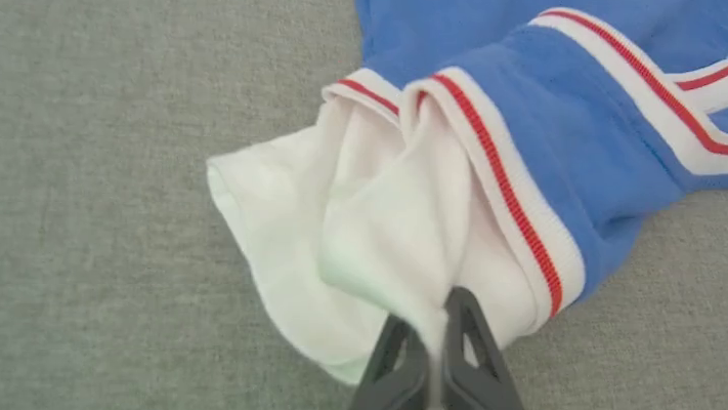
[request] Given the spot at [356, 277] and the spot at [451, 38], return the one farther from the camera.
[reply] the spot at [451, 38]
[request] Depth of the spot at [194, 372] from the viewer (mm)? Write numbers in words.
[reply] one hundred thirty-one millimetres
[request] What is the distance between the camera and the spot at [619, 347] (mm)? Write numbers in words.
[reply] one hundred fifty-eight millimetres
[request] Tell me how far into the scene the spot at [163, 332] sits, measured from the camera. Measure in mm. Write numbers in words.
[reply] one hundred thirty-four millimetres
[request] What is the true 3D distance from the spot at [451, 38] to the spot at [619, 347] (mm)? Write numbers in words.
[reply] one hundred thirty-five millimetres
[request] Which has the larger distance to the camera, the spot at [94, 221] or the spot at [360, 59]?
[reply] the spot at [360, 59]
